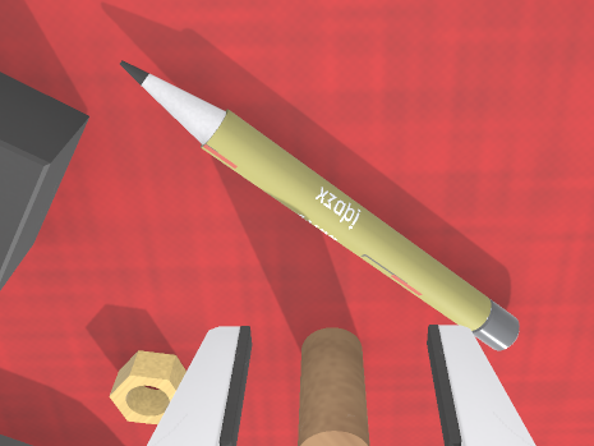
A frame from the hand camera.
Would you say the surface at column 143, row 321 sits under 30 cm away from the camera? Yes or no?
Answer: yes
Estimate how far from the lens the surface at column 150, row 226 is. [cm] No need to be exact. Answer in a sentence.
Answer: From where the picture was taken, the surface at column 150, row 226 is about 17 cm away.
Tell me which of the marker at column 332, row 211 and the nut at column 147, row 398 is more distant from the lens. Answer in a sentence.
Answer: From the camera's viewpoint, the farther of the marker at column 332, row 211 and the nut at column 147, row 398 is the nut.
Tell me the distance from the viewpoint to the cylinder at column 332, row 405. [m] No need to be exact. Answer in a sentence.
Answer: Along the camera's viewing axis, the cylinder at column 332, row 405 is 0.16 m out.
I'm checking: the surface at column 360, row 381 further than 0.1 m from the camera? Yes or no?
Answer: yes
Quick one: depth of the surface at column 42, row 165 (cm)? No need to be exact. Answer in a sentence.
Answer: The distance between the lens and the surface at column 42, row 165 is 13 cm.
